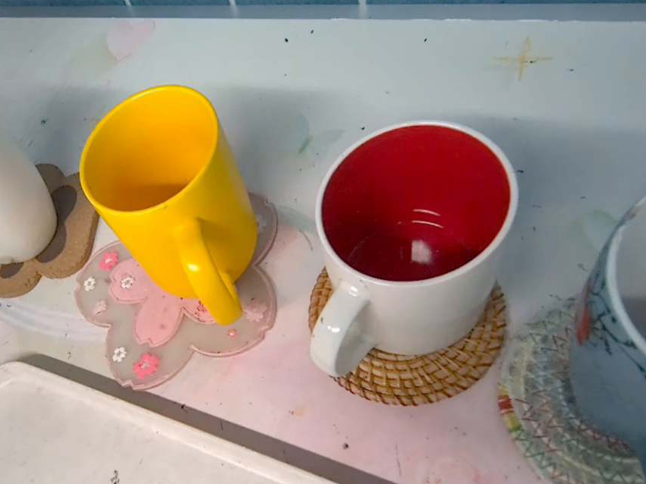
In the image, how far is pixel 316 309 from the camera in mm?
323

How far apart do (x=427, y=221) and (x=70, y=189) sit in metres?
0.283

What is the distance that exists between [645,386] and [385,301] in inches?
3.75

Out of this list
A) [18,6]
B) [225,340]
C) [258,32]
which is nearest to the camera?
[225,340]

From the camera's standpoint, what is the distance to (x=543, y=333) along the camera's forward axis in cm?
30.0

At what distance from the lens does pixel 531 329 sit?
11.86 inches

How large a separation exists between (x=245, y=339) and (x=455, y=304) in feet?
0.428

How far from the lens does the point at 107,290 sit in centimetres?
35.4

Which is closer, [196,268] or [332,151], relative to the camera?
[196,268]

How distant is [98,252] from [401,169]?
8.97 inches

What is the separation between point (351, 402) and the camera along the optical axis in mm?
295

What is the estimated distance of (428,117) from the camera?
1.306 ft

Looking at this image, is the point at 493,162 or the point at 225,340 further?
the point at 225,340

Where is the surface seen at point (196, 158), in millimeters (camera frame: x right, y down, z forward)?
(-80, -48, 324)

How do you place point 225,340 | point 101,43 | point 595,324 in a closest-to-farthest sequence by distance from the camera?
point 595,324 < point 225,340 < point 101,43

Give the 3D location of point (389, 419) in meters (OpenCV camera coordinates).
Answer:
(0.036, 0.093, 0.288)

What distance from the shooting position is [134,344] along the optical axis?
1.077 feet

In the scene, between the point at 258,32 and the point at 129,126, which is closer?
the point at 129,126

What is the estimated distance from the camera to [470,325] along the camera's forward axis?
29.0 cm

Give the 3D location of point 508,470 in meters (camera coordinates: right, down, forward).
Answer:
(0.091, 0.109, 0.270)

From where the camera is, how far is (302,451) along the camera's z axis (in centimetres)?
28.3

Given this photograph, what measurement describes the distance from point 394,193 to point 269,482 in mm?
166
